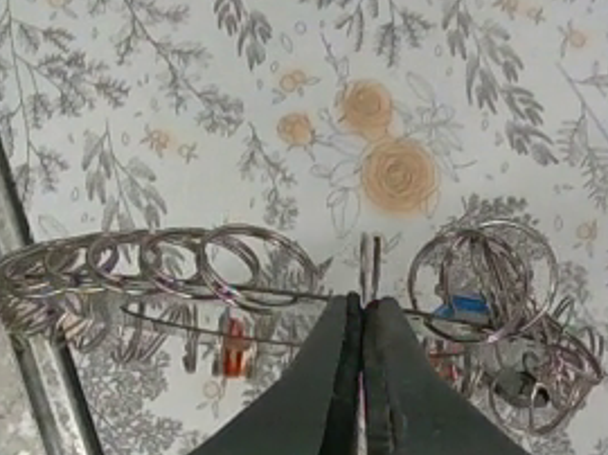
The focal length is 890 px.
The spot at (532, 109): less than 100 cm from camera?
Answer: yes
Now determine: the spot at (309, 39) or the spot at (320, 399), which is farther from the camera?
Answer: It would be the spot at (309, 39).
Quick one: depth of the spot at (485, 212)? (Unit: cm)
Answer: Somewhere near 45 cm.
